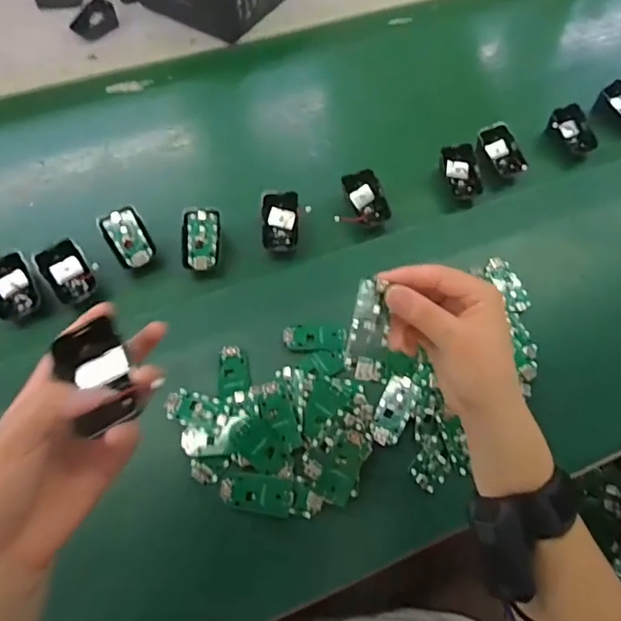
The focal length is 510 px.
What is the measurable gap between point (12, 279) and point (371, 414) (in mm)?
405

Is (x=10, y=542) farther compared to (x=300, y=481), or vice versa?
(x=300, y=481)

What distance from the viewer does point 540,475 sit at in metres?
0.362

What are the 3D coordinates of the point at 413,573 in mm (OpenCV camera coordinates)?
(108, 264, 558)

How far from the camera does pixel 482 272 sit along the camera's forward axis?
561mm

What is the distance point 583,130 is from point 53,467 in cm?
68.0

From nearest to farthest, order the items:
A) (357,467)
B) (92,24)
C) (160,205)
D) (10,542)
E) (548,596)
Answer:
1. (10,542)
2. (548,596)
3. (357,467)
4. (160,205)
5. (92,24)

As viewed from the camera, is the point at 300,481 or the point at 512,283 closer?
the point at 300,481

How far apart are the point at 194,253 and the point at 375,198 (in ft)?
0.726

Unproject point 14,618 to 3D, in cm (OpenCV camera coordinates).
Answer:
(-16.1, 16.6, 31.7)

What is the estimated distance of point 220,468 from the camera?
49.8 centimetres

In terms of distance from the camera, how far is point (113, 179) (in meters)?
0.671

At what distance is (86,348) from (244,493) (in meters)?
0.224

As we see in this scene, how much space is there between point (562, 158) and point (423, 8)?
0.361 metres

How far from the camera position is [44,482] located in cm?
30.9

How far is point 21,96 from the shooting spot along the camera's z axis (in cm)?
71.0

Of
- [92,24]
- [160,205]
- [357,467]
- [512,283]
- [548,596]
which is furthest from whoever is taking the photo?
[92,24]

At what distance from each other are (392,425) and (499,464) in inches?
5.92

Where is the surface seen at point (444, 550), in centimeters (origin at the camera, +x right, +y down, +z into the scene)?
(14.3, 24.7, 56.6)

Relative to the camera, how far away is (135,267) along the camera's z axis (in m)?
0.580

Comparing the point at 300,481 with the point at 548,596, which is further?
the point at 300,481

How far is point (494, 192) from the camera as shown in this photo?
59.8 cm

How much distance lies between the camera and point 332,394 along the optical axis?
0.500 meters
